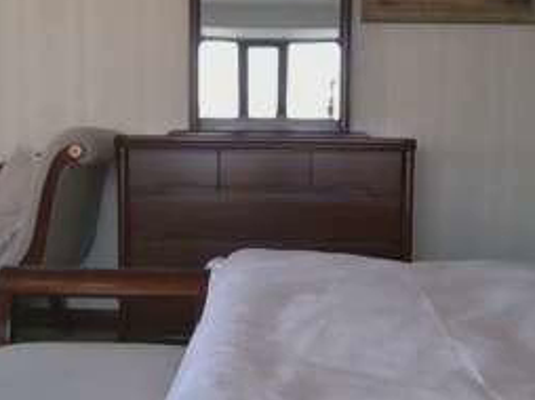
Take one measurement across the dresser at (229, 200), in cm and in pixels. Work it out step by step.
True span: about 113.0 cm
Opposite edges: (121, 200), (411, 200)
Span in the image = 411 - 121 = 290 px
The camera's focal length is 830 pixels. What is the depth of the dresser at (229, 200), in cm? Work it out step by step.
Depth = focal length * true span / span in the image = 830 * 113.0 / 290 = 323.4 cm
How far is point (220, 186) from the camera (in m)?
3.231
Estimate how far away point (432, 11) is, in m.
3.601
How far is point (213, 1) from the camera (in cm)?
357.8
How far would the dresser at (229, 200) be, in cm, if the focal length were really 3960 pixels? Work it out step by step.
Depth = focal length * true span / span in the image = 3960 * 113.0 / 290 = 1543.0 cm
